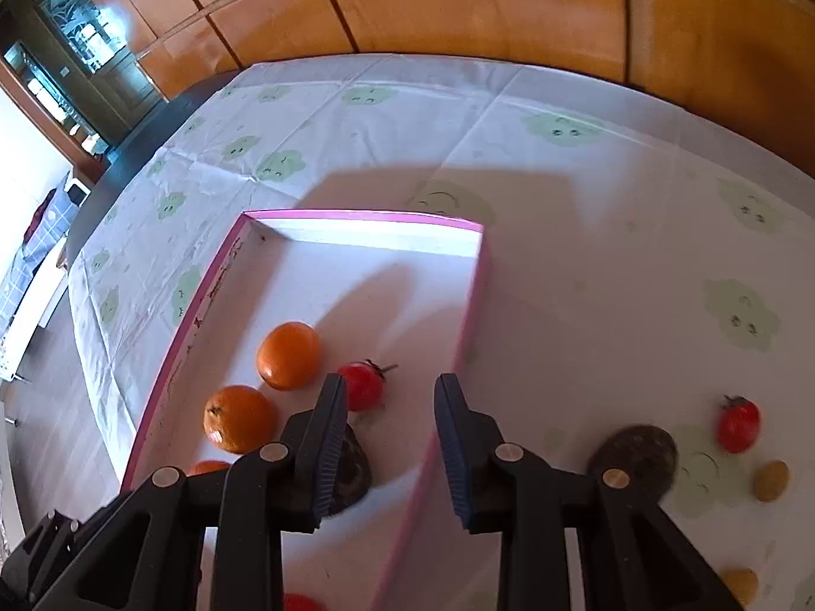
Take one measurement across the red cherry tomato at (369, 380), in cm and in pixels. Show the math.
Real size ≈ 2.3 cm
Endpoints: (364, 361), (377, 405)
Apparent size = √((377 − 364)² + (405 − 361)²) = 46 px
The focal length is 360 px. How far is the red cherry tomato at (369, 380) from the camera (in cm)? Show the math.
Distance = focal length × real size / apparent size = 360 × 2.3 / 46 = 18.0 cm
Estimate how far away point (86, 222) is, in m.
0.549
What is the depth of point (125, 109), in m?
2.932
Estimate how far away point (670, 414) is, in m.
0.135
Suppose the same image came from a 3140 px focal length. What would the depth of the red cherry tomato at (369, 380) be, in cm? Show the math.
Distance = focal length × real size / apparent size = 3140 × 2.3 / 46 = 157.0 cm
